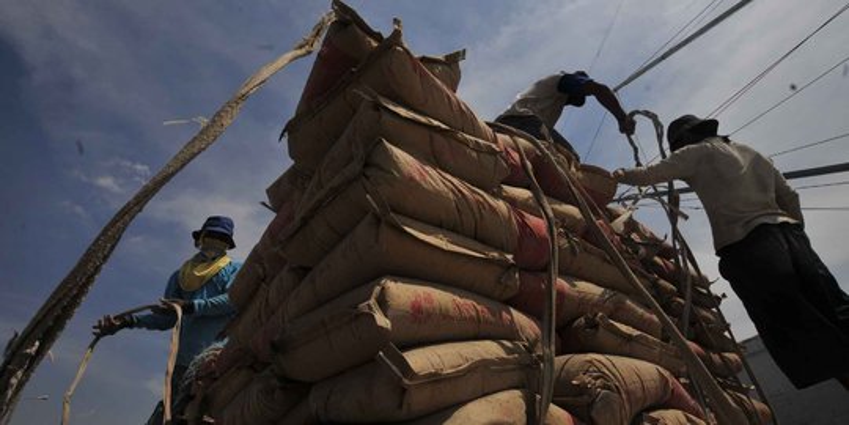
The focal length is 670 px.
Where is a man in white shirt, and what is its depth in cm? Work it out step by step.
Location: (554, 101)
Edges: (496, 118), (617, 99)
Apparent size = √((617 - 496)² + (118 - 99)²) = 122 px
True size ≈ 70.3 cm
Distance from the camera = focal length · true size / apparent size = 670 · 70.3 / 122 = 386.1 cm
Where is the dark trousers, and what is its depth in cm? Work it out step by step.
Location: (536, 129)
Edges: (502, 115), (579, 156)
Apparent size = √((579 - 502)² + (156 - 115)²) = 87 px
True size ≈ 42.8 cm
Distance from the camera = focal length · true size / apparent size = 670 · 42.8 / 87 = 329.6 cm
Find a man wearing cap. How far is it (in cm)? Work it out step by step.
Location: (761, 247)
Edges: (679, 118), (846, 386)
Apparent size = √((846 - 679)² + (386 - 118)²) = 316 px
True size ≈ 136.2 cm
Distance from the camera = focal length · true size / apparent size = 670 · 136.2 / 316 = 288.8 cm
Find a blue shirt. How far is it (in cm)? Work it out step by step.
Location: (202, 315)
Edges: (156, 329), (241, 265)
Apparent size = √((241 - 156)² + (329 - 265)²) = 106 px
True size ≈ 58.2 cm
Distance from the camera = focal length · true size / apparent size = 670 · 58.2 / 106 = 367.9 cm
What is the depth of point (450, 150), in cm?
227.7
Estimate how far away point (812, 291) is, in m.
2.705
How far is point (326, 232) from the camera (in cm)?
215.7
